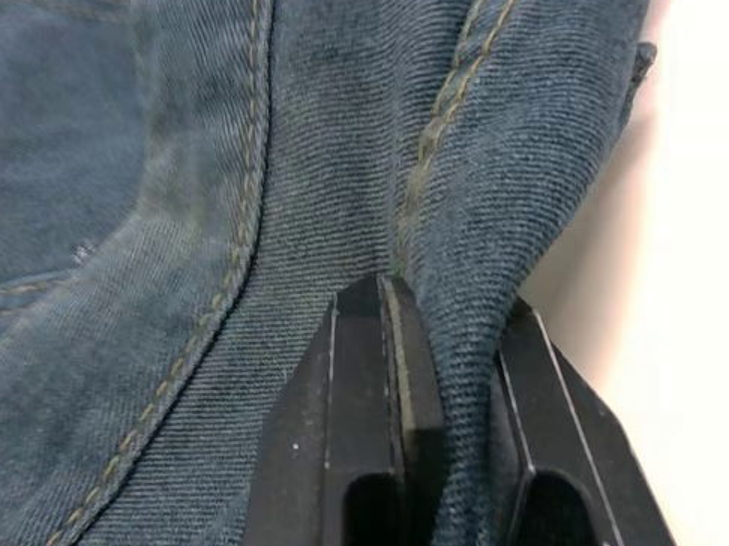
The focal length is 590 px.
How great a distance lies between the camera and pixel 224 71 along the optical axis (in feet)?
0.38

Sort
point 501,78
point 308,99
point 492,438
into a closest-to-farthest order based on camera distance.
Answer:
point 492,438 → point 501,78 → point 308,99

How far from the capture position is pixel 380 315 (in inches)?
2.88

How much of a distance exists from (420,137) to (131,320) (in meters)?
0.06

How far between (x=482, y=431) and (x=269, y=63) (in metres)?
0.08

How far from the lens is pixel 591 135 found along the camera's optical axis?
8.1 centimetres

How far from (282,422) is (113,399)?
0.05m

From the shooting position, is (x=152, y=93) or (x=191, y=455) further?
(x=152, y=93)

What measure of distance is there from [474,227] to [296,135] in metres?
0.05

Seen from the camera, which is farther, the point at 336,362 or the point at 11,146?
the point at 11,146

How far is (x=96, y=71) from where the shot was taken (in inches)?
5.68

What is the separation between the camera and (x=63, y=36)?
0.15 m

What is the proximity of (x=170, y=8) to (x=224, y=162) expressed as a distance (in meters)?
0.04

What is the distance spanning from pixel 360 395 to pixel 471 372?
13 mm

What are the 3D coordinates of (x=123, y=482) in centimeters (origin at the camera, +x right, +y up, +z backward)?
(-3.9, -3.4, -9.5)

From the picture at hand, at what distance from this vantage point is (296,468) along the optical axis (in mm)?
58

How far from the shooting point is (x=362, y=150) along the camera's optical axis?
0.10 meters

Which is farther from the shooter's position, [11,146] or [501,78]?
[11,146]

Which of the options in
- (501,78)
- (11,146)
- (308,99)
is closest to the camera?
(501,78)

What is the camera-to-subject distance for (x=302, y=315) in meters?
0.10

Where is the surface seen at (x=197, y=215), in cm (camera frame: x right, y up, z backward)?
(-3.3, 1.1, -11.8)

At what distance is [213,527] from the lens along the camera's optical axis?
0.09 metres

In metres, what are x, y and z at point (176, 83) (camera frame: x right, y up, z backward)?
(-0.039, 0.039, -0.123)
